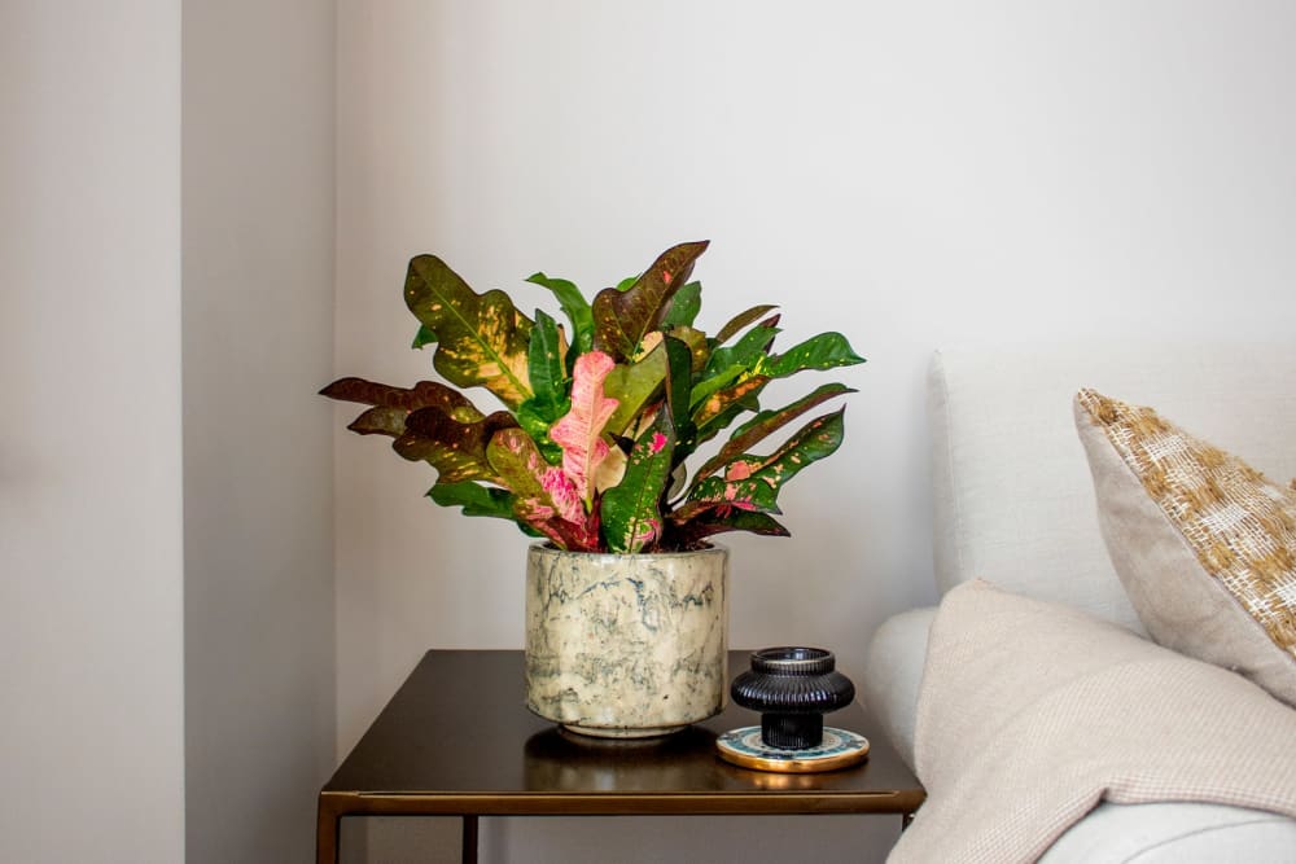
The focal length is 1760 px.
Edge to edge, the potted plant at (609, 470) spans 0.3 metres.
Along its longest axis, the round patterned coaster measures 0.1 metres.
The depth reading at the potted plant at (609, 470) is 1.3 metres.
